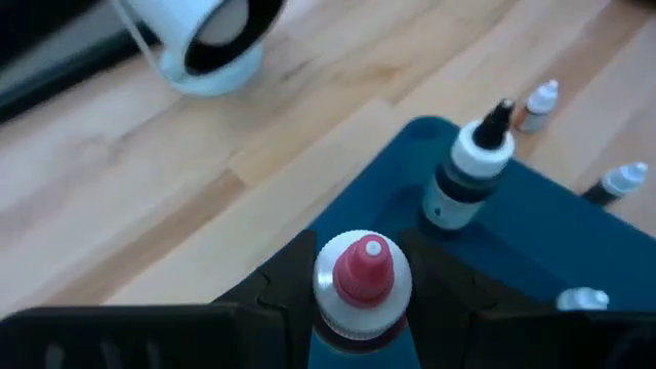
(1) Determine the physical width of the black-tipped bottle at pixel (470, 171).
Solution: It measures about 1.1 inches.
(2) Could you figure out which of the black-tipped bottle at pixel (470, 171) and the red-capped food coloring bottle at pixel (361, 276) is farther away?
Solution: I'd go with the black-tipped bottle.
(3) I'd like the distance from the camera to the white collar.
Solution: The depth is 3.2 inches.
